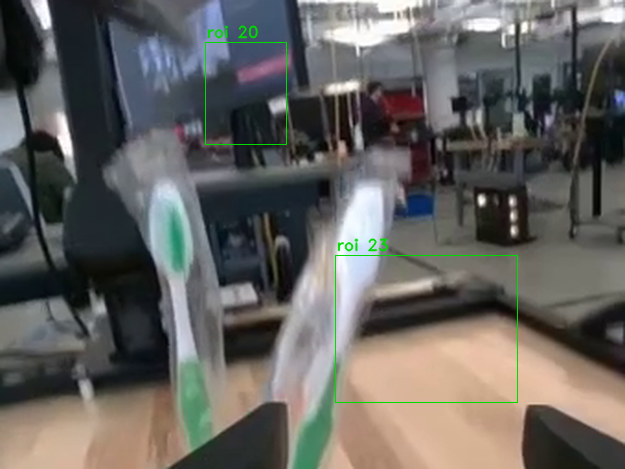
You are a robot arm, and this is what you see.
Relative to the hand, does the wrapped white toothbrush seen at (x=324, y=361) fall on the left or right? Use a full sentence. Aligning the TCP with the wrapped white toothbrush seen at (x=324, y=361) requires a shift to the left.
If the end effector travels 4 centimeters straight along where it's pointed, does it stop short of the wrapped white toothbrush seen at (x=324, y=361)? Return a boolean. True
